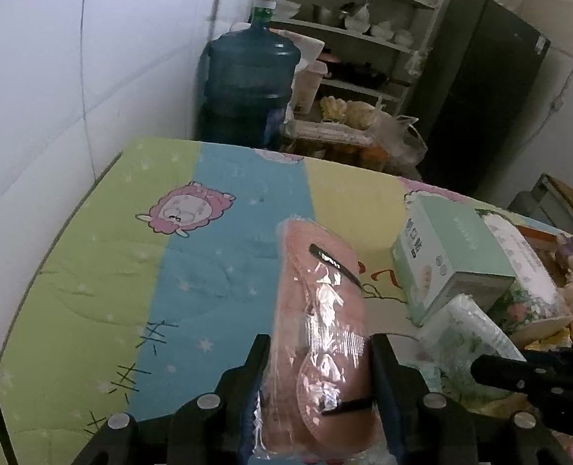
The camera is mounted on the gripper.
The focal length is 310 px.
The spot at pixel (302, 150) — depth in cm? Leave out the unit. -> 92.1
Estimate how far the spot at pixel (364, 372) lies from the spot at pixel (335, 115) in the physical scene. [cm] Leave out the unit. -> 128.8
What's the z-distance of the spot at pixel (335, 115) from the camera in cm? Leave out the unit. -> 124.6
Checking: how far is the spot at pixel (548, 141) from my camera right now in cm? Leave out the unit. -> 137.9
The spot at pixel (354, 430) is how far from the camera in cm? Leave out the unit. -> 8.3
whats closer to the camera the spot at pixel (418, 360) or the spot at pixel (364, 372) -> spot at pixel (364, 372)
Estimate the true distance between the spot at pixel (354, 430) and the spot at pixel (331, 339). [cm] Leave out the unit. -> 3.2
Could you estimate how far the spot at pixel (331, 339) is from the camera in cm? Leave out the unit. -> 9.7
